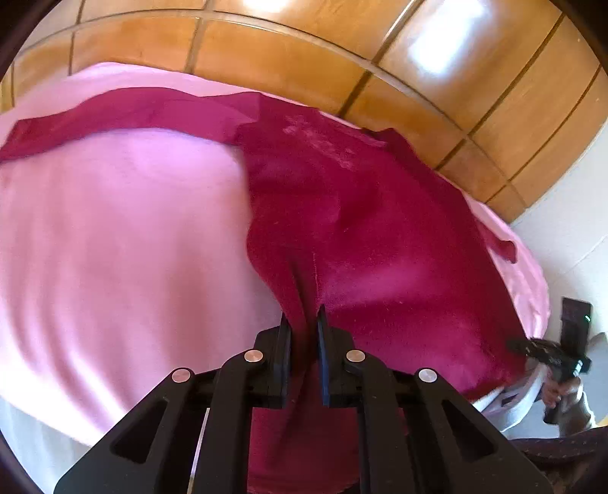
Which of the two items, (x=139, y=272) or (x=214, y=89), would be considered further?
(x=214, y=89)

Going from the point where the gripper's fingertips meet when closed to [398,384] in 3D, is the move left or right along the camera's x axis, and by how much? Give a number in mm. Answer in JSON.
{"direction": "right", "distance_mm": 33}

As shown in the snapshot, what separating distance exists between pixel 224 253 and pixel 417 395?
0.153 m

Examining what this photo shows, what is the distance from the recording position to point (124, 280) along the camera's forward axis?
0.124 metres

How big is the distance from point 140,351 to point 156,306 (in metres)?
0.032

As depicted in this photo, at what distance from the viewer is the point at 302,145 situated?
257 mm

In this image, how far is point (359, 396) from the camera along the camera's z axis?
65 millimetres

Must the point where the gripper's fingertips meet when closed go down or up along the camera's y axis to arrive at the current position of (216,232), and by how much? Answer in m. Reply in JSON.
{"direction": "up", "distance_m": 0.050}

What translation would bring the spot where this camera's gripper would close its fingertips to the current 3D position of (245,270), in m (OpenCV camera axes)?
(-0.042, -0.021, 0.039)

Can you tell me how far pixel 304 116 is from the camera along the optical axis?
32.9 cm

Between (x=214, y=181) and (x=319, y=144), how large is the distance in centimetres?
15.2

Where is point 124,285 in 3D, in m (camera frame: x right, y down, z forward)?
(-0.120, 0.022, 0.122)

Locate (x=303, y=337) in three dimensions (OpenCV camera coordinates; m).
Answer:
(0.000, 0.040, 0.106)

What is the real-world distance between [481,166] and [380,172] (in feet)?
2.052

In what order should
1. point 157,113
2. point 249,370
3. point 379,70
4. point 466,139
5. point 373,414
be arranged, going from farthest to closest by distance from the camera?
point 466,139 > point 379,70 > point 157,113 > point 249,370 > point 373,414

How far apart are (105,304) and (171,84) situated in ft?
1.281

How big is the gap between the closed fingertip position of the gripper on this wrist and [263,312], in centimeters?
4.0

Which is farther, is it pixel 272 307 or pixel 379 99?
pixel 379 99

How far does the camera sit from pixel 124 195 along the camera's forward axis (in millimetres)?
152

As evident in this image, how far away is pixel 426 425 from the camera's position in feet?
0.153

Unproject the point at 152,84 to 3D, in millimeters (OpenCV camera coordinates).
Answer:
(-265, -296, 266)

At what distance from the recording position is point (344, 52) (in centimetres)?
37.6

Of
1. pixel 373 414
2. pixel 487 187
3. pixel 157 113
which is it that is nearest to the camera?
pixel 373 414

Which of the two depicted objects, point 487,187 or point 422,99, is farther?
point 487,187

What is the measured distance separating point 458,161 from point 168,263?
2.700 ft

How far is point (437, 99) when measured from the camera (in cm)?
44.6

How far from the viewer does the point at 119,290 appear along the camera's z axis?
0.389 ft
